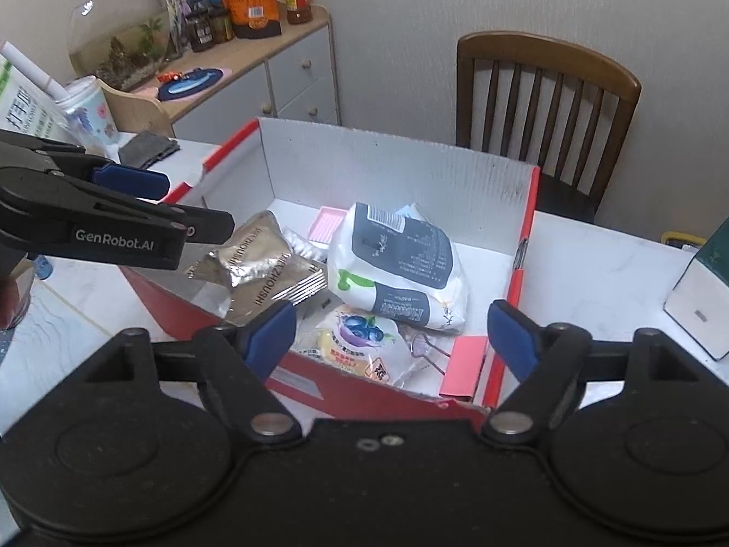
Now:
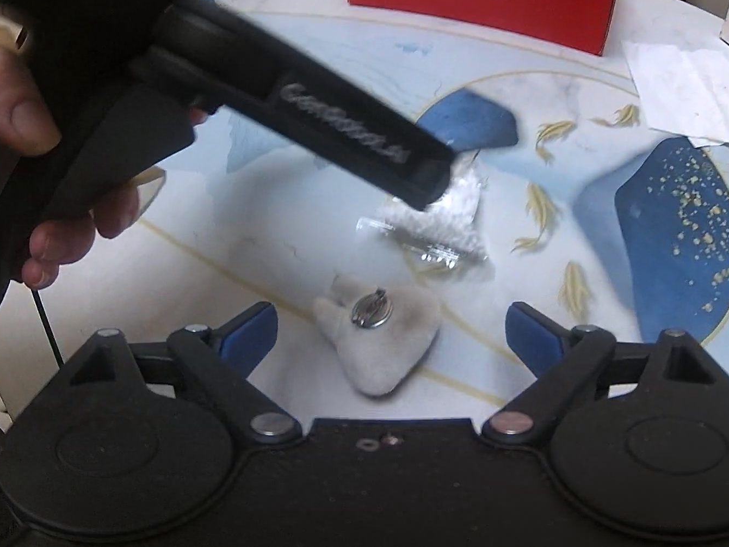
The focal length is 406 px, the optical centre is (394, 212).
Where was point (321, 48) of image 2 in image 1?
hidden
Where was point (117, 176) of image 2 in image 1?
on the gripper
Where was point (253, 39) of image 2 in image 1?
moved
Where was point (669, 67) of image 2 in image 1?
hidden
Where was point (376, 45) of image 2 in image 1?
hidden
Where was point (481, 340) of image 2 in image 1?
out of view
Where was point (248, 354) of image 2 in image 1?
on the gripper
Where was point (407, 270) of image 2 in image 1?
out of view
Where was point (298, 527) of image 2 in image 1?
on the gripper
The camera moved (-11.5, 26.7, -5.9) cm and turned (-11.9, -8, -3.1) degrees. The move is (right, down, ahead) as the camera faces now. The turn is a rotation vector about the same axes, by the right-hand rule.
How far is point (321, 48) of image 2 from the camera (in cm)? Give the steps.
Same point in image 1: hidden, so can't triangulate
Depth by eye ~ 36.0 cm
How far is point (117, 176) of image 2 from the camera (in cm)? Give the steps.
Same point in image 1: it moves with the camera, so can't triangulate
Depth by eye ~ 11.3 cm
